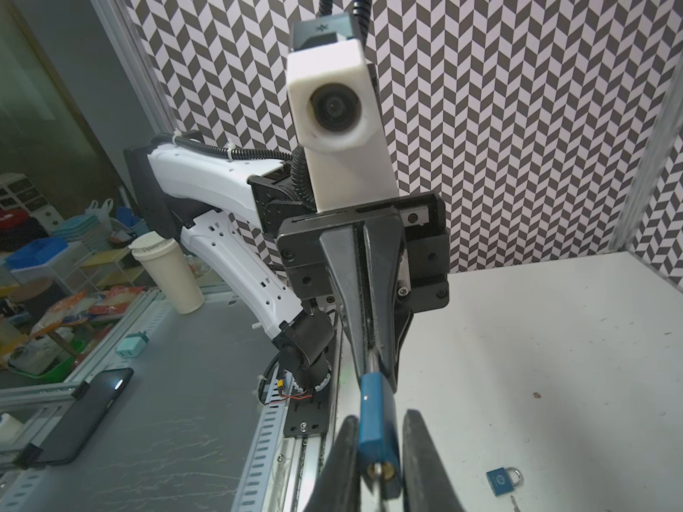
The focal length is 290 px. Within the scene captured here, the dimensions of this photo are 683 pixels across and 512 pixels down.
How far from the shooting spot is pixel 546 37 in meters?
0.503

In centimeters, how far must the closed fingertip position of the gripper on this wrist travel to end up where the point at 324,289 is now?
10.5

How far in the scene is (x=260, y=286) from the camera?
0.437 metres

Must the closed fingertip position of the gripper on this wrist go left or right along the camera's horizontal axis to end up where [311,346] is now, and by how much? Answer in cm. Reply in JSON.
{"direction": "left", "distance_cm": 5.2}

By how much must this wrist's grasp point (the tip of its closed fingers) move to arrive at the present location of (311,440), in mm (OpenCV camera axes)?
(-55, 212, 343)

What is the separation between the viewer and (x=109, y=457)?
49.1cm

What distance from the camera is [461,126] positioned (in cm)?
59.1

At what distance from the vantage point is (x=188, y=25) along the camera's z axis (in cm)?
56.1

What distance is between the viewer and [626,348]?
43.1cm

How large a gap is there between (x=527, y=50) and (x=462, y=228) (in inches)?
13.95

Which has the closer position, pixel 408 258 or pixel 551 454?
pixel 408 258

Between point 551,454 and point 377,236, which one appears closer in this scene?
point 377,236

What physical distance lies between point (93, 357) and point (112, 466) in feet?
1.029

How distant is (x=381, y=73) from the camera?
558mm

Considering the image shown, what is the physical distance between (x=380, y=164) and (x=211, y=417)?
0.528 metres

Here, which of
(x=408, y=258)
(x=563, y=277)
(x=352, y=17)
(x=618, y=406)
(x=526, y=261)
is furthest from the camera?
(x=526, y=261)

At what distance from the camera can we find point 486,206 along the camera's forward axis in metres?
0.672

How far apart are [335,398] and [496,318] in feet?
1.150

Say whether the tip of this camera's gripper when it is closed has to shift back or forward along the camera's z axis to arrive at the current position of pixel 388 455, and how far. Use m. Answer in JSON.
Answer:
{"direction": "back", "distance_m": 0.022}

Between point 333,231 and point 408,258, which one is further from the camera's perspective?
point 408,258

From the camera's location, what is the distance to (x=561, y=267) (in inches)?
24.58

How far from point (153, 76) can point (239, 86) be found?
15.4cm

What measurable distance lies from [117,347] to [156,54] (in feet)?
1.926

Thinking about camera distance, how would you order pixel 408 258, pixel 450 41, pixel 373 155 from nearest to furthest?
1. pixel 373 155
2. pixel 408 258
3. pixel 450 41

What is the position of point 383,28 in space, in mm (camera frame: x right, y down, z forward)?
(80, -381, 526)

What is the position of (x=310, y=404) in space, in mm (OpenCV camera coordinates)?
(-50, 236, 474)

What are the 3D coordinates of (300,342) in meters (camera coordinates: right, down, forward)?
(-0.057, 0.125, 0.432)
